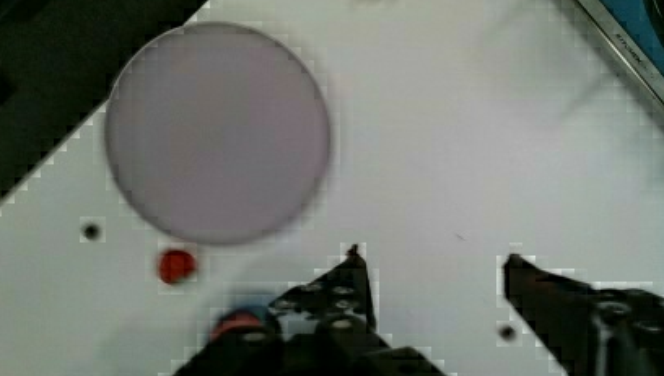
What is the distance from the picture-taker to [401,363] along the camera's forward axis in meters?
0.09

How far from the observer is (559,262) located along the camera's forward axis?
513mm

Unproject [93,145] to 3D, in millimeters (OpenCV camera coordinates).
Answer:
(-243, -43, 518)

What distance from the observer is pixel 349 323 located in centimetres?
11.0

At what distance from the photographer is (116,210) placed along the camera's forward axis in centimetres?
51.7

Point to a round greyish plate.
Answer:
(217, 129)

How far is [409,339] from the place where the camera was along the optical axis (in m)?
0.51

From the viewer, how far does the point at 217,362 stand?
93 mm

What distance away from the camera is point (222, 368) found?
0.09m

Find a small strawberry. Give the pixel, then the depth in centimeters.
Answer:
(176, 267), 51.3 centimeters

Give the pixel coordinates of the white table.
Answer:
(445, 140)

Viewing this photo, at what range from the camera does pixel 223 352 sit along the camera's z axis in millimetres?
97
